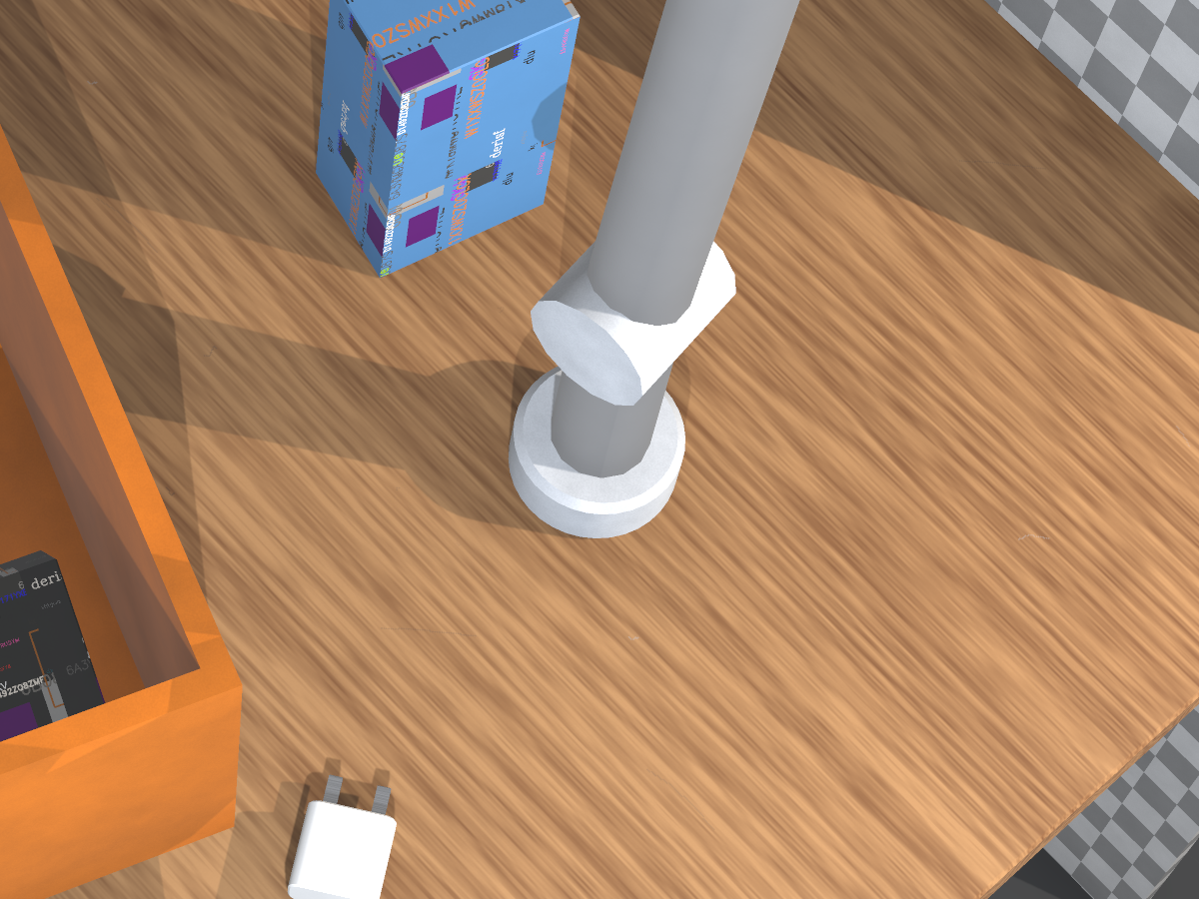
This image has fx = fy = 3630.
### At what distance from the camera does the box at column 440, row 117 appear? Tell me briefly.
It's about 162 centimetres away.

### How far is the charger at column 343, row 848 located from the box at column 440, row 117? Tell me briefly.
Approximately 33 centimetres.

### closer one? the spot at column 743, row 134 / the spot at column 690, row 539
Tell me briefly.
The spot at column 743, row 134 is nearer.

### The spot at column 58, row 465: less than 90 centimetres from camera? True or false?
False.

